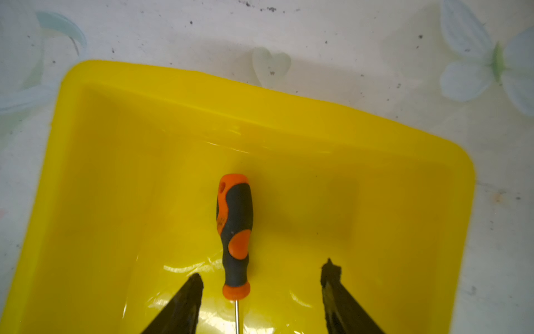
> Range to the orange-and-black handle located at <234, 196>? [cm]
12 cm
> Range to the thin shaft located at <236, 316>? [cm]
14 cm
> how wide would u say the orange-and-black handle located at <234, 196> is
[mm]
18 mm
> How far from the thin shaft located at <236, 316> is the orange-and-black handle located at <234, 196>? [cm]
9 cm
